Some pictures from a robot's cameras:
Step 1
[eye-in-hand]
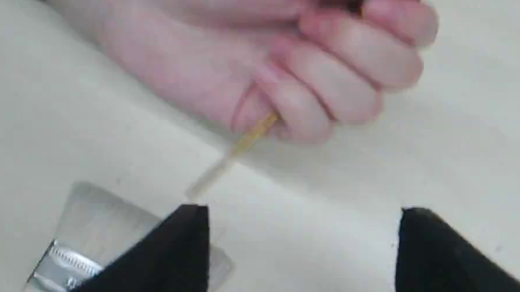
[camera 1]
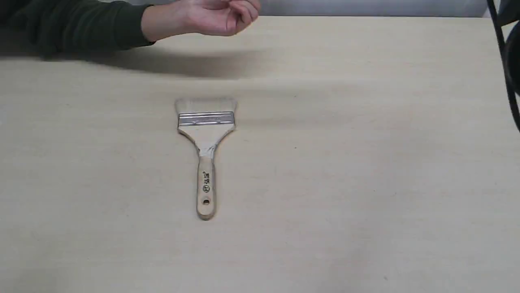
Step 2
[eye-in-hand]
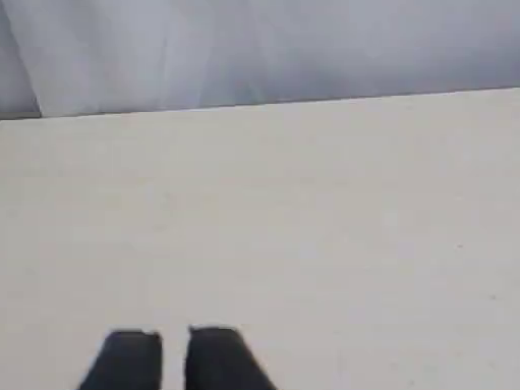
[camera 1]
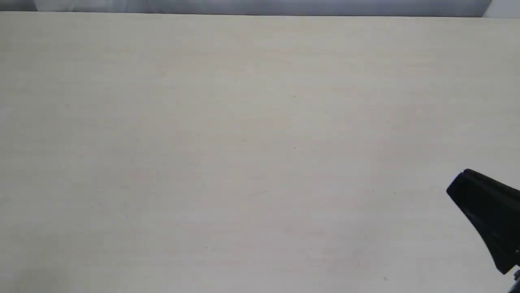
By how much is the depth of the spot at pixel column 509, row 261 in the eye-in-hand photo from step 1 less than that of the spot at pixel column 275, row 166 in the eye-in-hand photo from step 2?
0.389 m
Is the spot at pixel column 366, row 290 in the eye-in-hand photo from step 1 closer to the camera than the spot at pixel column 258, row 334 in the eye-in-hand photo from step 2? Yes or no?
yes
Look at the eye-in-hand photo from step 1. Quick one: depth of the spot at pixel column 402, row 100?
0.333 m
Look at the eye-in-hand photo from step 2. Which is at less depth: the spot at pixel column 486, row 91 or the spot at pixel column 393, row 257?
the spot at pixel column 393, row 257
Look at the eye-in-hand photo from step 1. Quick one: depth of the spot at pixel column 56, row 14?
0.369 m
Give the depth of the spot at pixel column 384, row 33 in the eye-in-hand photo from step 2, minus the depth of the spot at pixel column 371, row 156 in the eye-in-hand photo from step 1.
0.421 m
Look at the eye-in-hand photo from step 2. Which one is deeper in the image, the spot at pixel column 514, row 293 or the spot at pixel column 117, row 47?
the spot at pixel column 117, row 47
